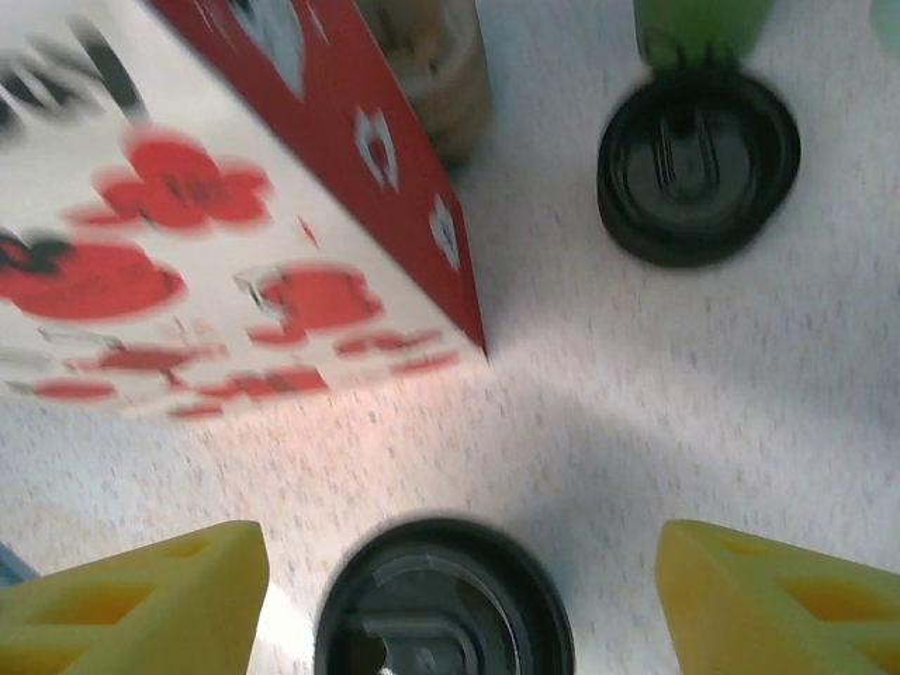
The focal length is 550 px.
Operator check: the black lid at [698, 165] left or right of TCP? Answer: right
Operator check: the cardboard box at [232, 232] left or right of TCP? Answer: left
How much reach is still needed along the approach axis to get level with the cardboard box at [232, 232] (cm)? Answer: around 8.2 centimetres
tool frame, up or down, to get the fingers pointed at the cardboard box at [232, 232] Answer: up
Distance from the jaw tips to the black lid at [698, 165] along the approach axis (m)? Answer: around 0.215 metres
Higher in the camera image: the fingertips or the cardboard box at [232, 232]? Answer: the cardboard box at [232, 232]
